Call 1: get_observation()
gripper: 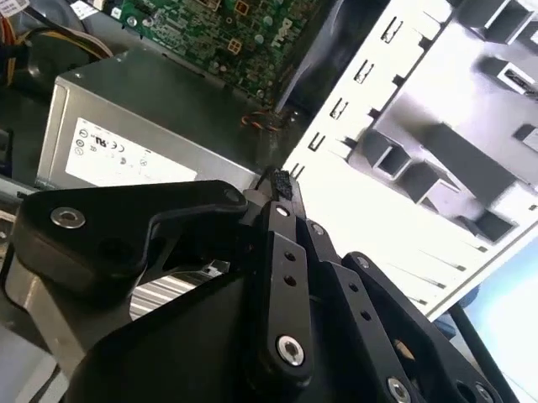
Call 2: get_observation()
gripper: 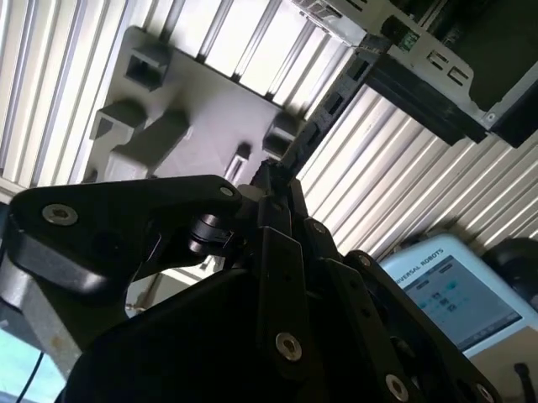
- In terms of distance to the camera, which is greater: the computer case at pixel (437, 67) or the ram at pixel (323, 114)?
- The computer case
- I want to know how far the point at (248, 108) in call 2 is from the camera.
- Approximately 0.352 metres
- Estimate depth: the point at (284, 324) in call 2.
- Approximately 0.068 metres
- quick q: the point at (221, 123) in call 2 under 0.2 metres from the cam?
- Nope
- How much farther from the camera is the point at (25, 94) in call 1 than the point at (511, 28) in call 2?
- 0.099 metres
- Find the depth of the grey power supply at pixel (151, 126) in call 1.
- Approximately 0.204 metres
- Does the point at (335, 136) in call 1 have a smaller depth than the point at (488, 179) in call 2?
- Yep
